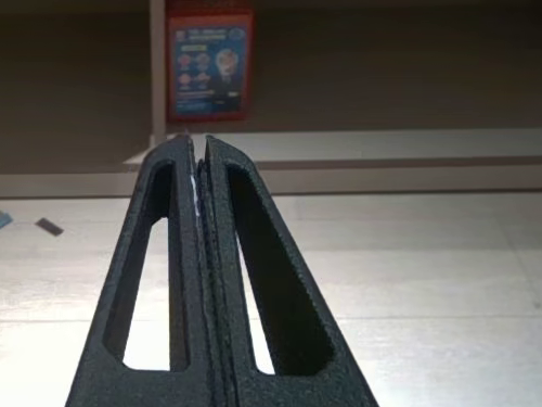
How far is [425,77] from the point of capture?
1.32m

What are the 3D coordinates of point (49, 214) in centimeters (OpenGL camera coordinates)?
(-35.4, -1.7, -108.5)

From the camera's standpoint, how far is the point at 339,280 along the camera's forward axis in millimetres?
1045

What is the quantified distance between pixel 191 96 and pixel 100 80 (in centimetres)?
20.8

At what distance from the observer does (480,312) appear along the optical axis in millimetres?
1035

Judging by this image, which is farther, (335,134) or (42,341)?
(335,134)

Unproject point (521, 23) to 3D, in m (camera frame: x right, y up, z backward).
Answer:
(0.478, 0.354, -1.484)

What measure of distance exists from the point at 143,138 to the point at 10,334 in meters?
0.39

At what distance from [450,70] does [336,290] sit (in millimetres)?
528

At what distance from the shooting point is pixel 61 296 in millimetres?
968

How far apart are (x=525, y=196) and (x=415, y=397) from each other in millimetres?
449

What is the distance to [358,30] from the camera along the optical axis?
1424mm

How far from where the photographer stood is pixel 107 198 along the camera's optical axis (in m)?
1.12

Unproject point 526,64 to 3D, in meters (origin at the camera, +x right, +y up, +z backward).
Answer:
(0.448, 0.252, -1.372)

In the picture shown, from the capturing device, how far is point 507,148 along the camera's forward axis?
1.19 m

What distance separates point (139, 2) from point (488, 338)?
90.3 centimetres

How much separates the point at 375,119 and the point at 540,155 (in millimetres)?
251

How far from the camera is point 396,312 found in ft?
3.34

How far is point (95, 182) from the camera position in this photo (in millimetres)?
1097
